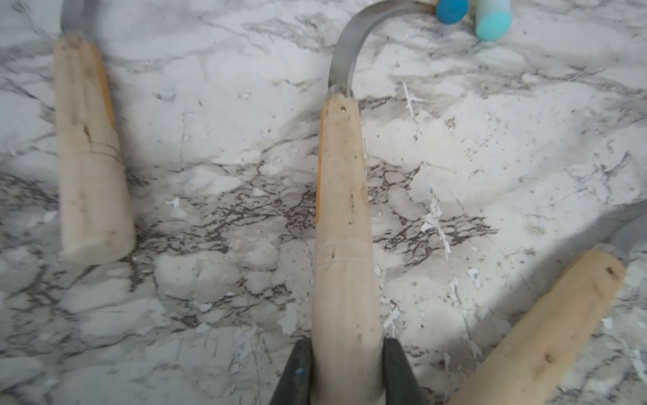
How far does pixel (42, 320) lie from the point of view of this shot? About 12.1 centimeters.
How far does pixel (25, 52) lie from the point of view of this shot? About 17.4 centimeters.
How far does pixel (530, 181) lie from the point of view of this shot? About 15.9 centimeters.
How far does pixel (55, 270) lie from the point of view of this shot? About 12.9 centimeters.
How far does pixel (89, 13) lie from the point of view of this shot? About 19.1 centimeters.
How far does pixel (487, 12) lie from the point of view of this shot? About 18.9 centimeters.
